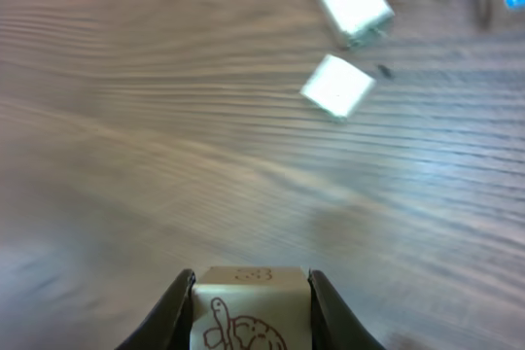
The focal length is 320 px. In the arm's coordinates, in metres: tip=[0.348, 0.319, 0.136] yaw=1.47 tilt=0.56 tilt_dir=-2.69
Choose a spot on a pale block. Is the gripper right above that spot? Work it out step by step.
Pale block: pixel (250, 299)
Spot straight below the gripper: (250, 289)
Gap right in the picture ≈ 0.003 m
Gap up in the picture ≈ 0.000 m
Picture right, in the arm's axes = (cos(yaw), sin(yaw)) = (cos(1.47), sin(1.47)) = (0.101, 0.995)
Picture up, in the arm's axes = (-sin(yaw), cos(yaw)) = (-0.995, 0.101)
Move = gap right × picture right + gap up × picture up = 0.003 × (0.101, 0.995) + 0.000 × (-0.995, 0.101) = (0.000, 0.003) m
Target = tip + move = (0.348, 0.319) + (0.000, 0.003) = (0.348, 0.322) m
Distance to move = √(0.000² + 0.003²) = 0.003 m
Lined up (within 0.02 m)? 0.003 < 0.02, so yes
